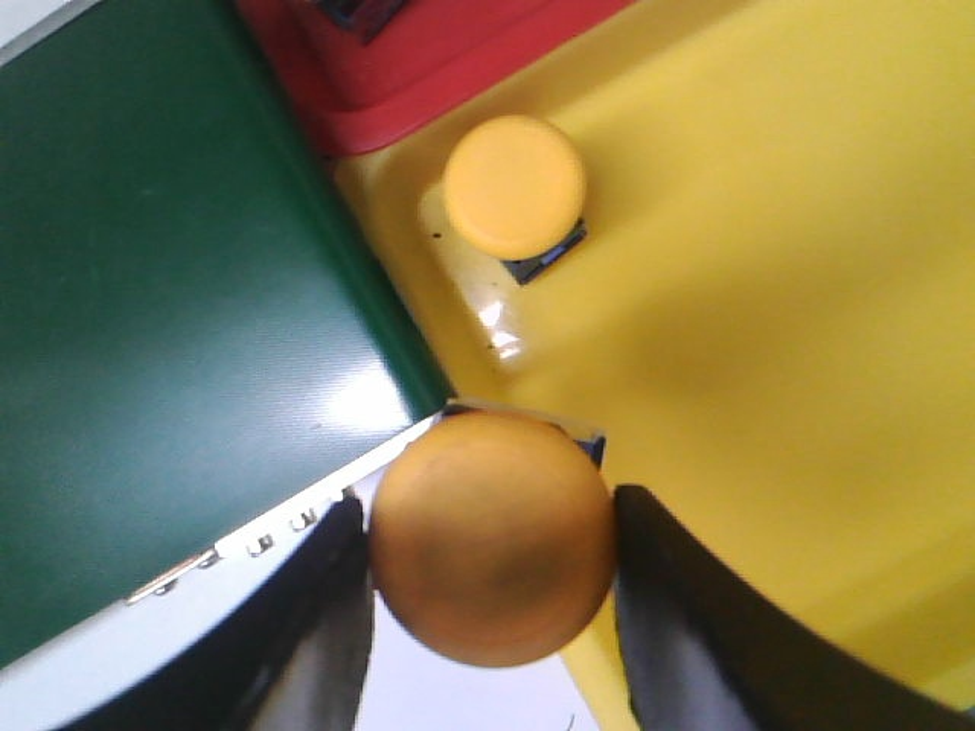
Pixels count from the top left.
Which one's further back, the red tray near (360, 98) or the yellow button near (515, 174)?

the red tray

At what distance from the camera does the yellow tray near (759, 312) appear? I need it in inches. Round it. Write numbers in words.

eleven inches

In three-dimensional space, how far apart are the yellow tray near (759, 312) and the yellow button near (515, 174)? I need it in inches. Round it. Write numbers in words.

five inches

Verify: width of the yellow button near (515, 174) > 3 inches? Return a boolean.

false

